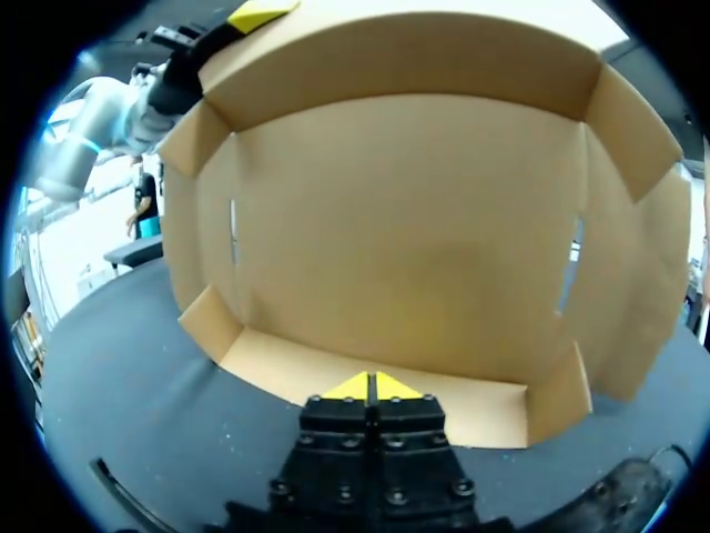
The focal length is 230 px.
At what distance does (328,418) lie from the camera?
70 mm

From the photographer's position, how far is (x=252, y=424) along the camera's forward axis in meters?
0.090

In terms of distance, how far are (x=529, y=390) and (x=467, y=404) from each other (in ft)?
0.136

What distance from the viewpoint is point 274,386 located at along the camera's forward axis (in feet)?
0.357

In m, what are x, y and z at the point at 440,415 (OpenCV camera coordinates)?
(0.025, 0.046, 0.071)

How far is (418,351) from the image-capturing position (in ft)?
0.398

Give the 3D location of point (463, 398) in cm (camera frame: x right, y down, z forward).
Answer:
(4.7, 5.8, 10.3)

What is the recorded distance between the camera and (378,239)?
10.8cm

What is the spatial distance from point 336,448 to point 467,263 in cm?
9.2

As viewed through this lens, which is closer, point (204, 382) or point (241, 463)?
point (241, 463)

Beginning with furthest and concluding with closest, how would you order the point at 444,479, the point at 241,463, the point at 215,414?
1. the point at 215,414
2. the point at 241,463
3. the point at 444,479

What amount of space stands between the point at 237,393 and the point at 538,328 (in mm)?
169

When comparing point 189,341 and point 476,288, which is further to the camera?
point 189,341

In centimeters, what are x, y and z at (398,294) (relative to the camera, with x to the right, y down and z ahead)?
(1.3, 0.5, 11.5)

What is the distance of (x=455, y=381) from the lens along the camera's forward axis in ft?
0.381

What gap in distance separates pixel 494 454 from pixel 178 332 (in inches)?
9.65

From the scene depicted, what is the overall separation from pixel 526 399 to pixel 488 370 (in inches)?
1.18

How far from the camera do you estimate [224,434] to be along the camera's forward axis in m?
0.080

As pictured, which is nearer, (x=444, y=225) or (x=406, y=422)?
(x=406, y=422)

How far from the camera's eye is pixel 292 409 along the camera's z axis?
0.102m

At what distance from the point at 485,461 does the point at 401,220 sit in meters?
0.117

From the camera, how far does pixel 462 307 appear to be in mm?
107

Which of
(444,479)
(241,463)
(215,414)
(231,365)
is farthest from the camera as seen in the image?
(231,365)
